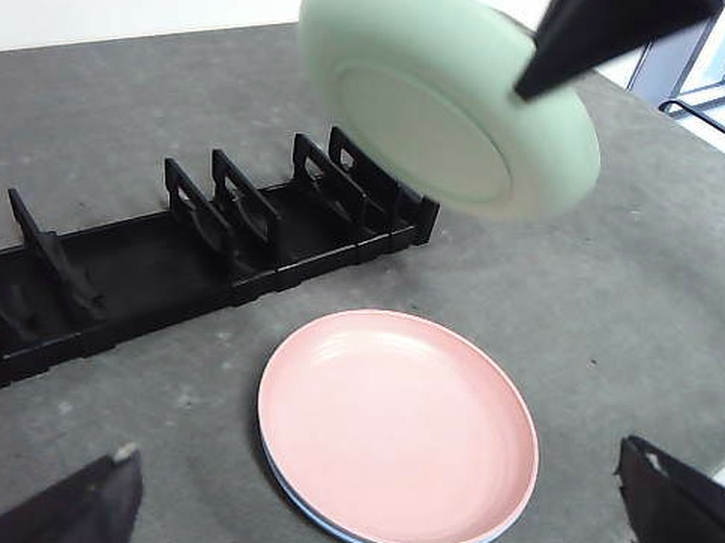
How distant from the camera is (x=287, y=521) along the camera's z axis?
435 millimetres

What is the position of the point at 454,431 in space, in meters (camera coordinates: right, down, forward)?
(0.068, 0.119, 0.502)

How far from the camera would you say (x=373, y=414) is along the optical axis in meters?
0.50

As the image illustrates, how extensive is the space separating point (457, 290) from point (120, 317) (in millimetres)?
298

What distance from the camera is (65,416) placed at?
0.46 m

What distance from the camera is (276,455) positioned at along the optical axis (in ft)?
1.45

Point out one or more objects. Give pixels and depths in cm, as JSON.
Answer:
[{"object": "pink plate", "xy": [398, 429], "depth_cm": 49.5}, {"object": "rack", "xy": [176, 258], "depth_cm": 58.5}]

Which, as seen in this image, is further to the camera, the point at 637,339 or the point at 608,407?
the point at 637,339

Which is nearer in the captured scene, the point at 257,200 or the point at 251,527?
the point at 251,527

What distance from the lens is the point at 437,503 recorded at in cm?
45.4

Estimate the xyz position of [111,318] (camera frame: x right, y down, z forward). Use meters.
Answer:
(-0.182, 0.035, 0.501)

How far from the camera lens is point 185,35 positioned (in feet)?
2.96

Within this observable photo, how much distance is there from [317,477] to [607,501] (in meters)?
0.22

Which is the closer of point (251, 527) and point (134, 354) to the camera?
point (251, 527)

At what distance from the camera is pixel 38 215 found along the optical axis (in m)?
0.60

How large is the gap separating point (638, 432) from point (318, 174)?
0.38 m

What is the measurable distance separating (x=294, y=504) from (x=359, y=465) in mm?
51

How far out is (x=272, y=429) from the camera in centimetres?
46.0
